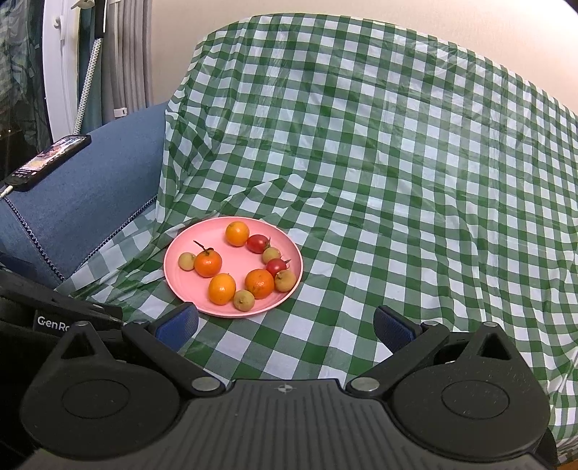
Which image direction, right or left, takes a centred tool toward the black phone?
left
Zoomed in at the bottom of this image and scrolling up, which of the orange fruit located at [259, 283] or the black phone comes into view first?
the orange fruit
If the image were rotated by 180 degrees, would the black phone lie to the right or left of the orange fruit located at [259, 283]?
right
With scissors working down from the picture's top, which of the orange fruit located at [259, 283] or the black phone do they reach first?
the black phone
